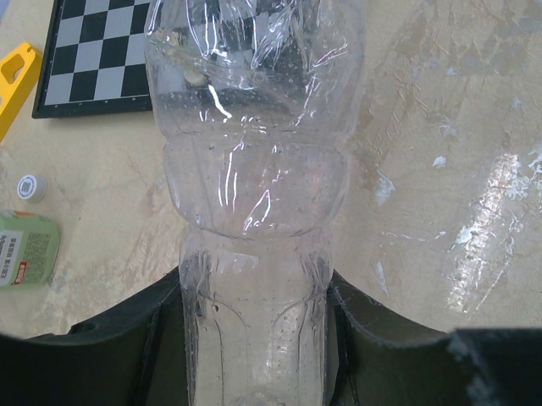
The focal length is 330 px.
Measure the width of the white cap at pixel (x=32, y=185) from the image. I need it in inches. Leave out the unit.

1.3

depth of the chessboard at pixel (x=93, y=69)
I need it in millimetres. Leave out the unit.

356

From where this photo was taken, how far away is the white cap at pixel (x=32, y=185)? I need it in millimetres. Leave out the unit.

367

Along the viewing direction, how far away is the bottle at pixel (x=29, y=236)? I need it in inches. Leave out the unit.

12.7

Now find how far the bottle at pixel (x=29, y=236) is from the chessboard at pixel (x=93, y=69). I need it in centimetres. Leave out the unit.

18.7

